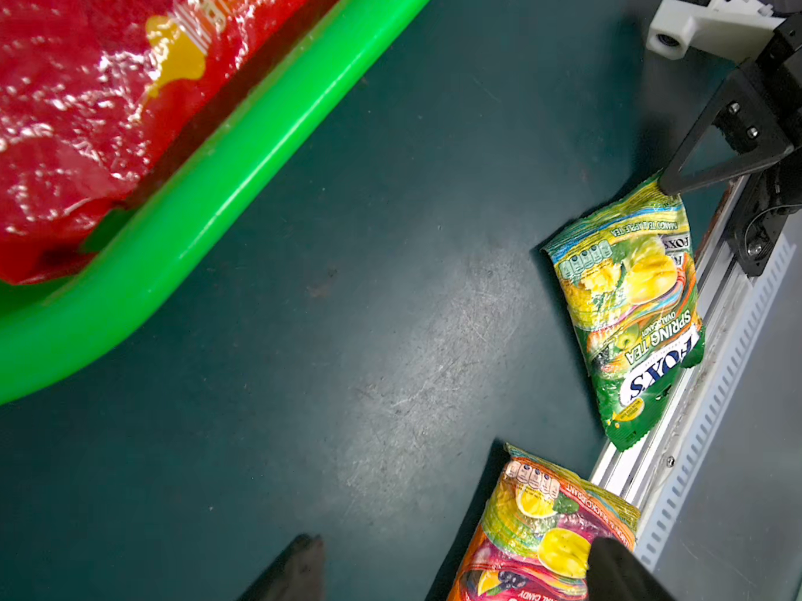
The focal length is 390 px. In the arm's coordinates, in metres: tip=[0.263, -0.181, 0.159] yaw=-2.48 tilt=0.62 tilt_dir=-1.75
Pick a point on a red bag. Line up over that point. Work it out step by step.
Red bag: at (55, 92)
Going straight down, the gripper lands at: (335, 416)
Offset right in the image ≈ -0.083 m
Offset up in the image ≈ 0.107 m
Image right, in the arm's axes = (cos(yaw), sin(yaw)) = (cos(-2.48), sin(-2.48)) = (-0.789, -0.614)
Image up, in the arm's axes = (-sin(yaw), cos(yaw)) = (0.614, -0.789)
Move = offset right × image right + offset up × image up = -0.083 × (-0.789, -0.614) + 0.107 × (0.614, -0.789) = (0.131, -0.033) m
New position = tip + move = (0.263, -0.181) + (0.131, -0.033) = (0.394, -0.214) m
Length of the move = √(0.131² + (-0.033)²) = 0.135 m
Lined up to begin with (within 0.02 m)? 0.135 ≥ 0.02, so no
